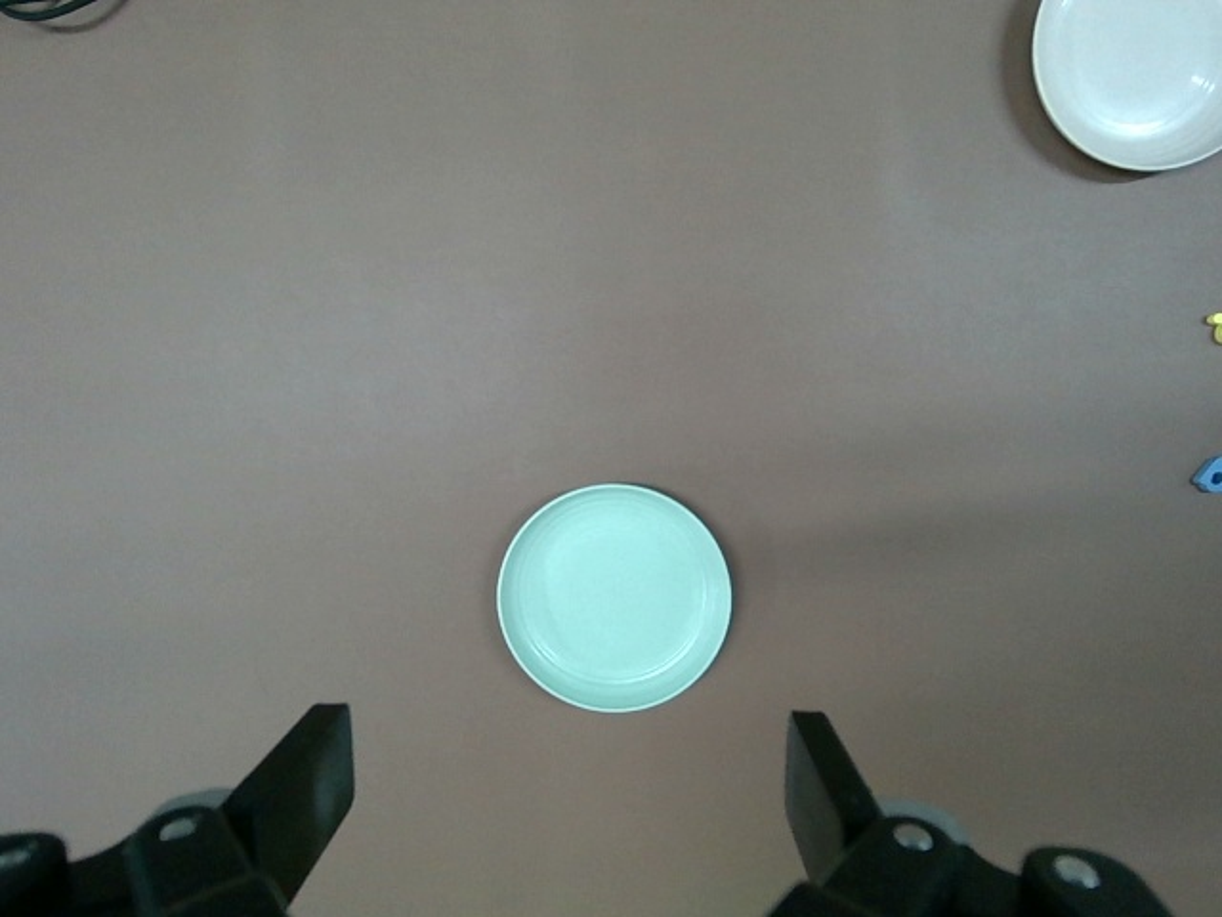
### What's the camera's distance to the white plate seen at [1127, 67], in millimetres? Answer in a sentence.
Looking through the camera, the white plate seen at [1127, 67] is about 601 millimetres away.

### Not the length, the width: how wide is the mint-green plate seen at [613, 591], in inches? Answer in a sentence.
Measured across, the mint-green plate seen at [613, 591] comes to 7.8 inches.

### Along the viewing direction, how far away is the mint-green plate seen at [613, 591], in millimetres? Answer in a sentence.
The camera sees the mint-green plate seen at [613, 591] at a depth of 656 millimetres.

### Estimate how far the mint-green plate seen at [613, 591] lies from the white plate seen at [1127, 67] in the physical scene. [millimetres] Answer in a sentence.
The direct distance between the white plate seen at [1127, 67] and the mint-green plate seen at [613, 591] works out to 609 millimetres.

